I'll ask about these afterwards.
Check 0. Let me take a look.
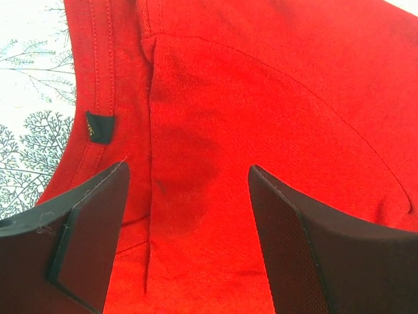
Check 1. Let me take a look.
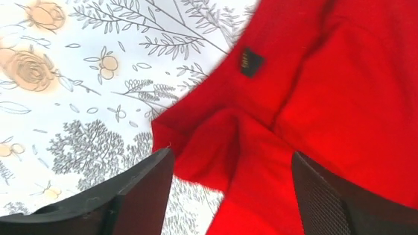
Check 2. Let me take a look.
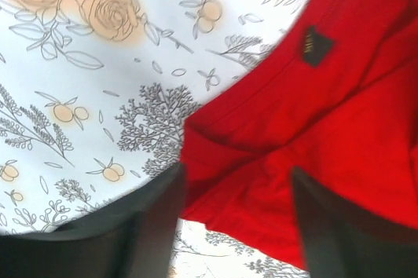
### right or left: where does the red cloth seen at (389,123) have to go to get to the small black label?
Left.

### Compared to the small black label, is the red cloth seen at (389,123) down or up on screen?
Down.

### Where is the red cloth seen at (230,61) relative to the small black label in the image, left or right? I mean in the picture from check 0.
Right.

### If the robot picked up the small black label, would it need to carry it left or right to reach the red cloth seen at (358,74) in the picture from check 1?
Right.

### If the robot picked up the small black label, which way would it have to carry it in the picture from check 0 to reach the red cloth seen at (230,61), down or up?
Up.

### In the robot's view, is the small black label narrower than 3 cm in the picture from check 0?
Yes.

